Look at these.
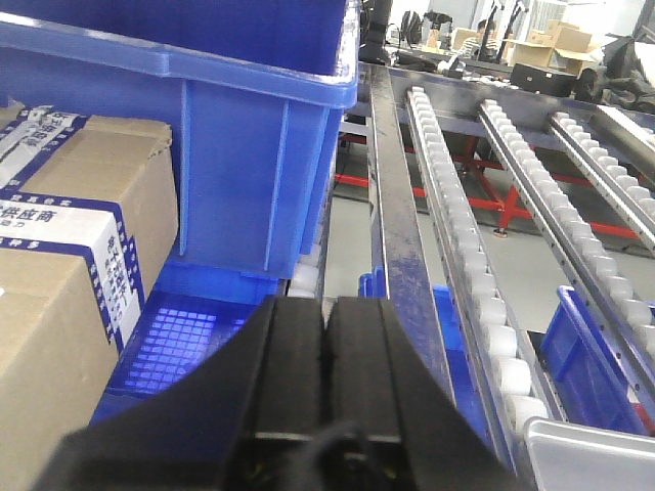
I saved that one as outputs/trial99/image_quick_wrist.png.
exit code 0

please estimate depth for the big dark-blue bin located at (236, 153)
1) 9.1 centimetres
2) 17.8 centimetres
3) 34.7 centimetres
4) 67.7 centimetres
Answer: 3)
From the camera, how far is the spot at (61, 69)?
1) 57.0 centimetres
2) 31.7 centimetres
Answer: 2)
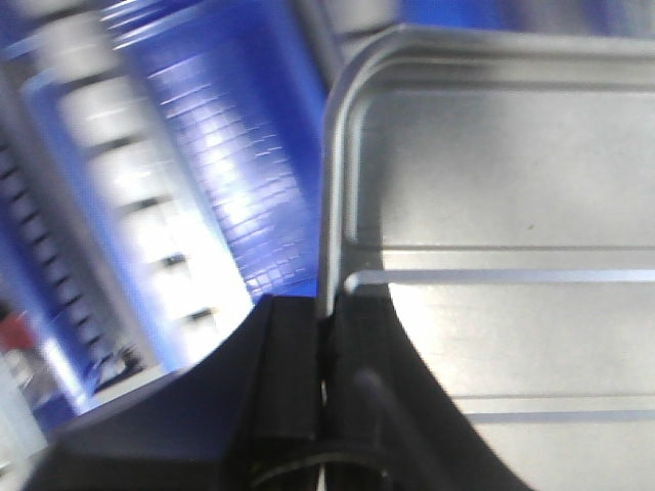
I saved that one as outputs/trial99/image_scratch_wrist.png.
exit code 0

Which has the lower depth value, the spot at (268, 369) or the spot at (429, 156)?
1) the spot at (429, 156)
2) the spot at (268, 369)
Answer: 2)
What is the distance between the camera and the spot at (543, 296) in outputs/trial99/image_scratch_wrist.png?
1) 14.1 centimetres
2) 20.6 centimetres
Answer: 1)
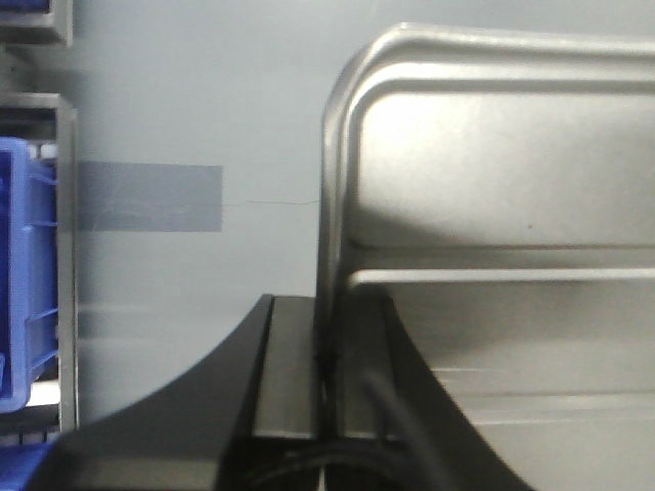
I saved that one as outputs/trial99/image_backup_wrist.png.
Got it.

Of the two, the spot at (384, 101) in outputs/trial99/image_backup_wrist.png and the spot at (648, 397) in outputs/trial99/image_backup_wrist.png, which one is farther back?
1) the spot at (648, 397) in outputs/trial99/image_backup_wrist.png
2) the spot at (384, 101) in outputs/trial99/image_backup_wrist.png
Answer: 1)
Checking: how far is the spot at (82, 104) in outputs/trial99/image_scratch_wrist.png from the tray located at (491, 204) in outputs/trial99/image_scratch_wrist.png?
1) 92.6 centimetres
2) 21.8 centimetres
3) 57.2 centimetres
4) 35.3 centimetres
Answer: 2)
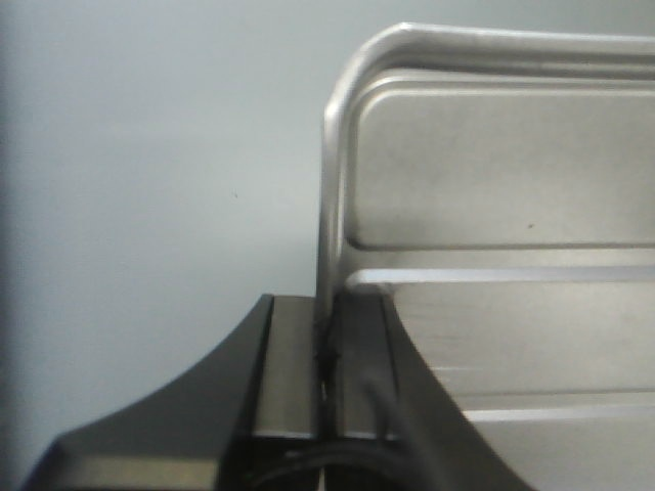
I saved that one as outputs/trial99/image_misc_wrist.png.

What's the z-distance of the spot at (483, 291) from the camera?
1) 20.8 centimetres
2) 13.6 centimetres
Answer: 2)
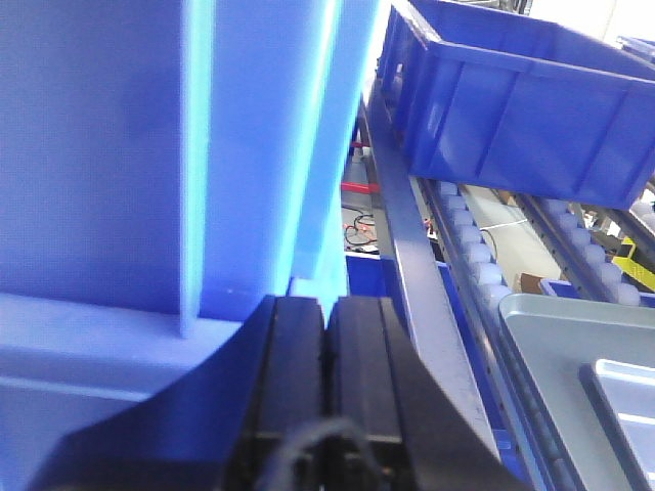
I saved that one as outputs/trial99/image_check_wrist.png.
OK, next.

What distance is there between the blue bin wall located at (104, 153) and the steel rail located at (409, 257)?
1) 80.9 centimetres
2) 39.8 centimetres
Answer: 2)
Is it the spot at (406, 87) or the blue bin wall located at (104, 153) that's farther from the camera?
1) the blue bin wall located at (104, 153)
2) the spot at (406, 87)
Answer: 2)
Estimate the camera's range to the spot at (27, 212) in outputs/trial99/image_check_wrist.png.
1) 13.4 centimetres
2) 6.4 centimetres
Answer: 1)
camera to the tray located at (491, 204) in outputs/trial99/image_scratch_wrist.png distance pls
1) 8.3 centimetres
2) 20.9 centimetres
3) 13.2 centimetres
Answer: 3)
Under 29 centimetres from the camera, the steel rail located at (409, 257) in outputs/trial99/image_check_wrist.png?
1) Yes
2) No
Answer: 2)
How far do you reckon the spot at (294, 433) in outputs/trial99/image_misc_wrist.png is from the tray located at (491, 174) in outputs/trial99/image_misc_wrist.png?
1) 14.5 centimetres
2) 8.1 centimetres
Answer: 2)
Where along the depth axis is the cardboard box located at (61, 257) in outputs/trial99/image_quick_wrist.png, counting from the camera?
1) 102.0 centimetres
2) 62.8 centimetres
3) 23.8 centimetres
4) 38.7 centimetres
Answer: 3)
